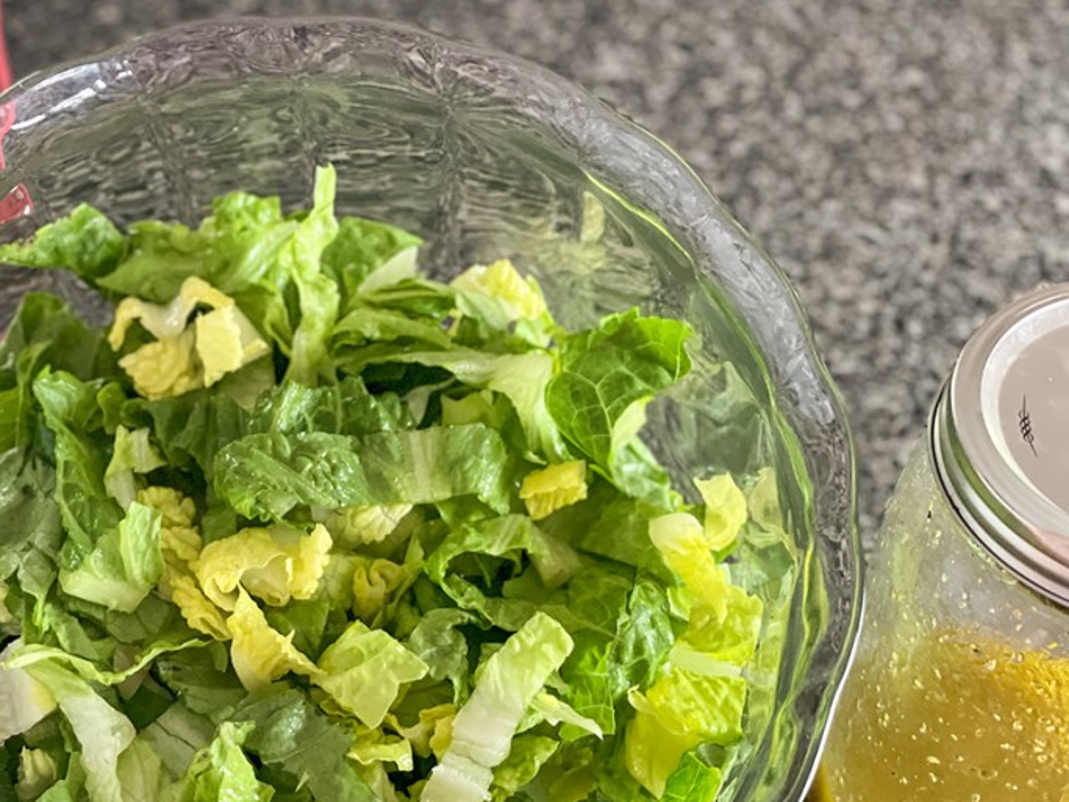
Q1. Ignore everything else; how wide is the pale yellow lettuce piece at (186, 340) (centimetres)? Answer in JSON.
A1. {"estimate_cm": 4}

